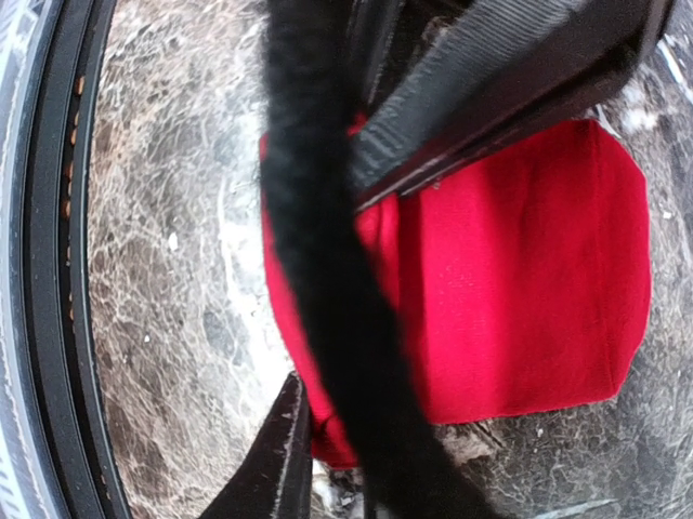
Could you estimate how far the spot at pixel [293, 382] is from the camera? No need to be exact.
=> 7 cm
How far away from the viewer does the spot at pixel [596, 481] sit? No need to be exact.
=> 8 cm
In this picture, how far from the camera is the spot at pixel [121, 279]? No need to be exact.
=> 11 cm
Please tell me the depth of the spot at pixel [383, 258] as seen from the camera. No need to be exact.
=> 9 cm
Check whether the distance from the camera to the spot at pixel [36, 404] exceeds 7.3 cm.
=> yes
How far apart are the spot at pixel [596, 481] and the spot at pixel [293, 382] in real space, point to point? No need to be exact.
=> 10 cm
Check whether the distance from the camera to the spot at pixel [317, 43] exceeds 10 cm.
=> no
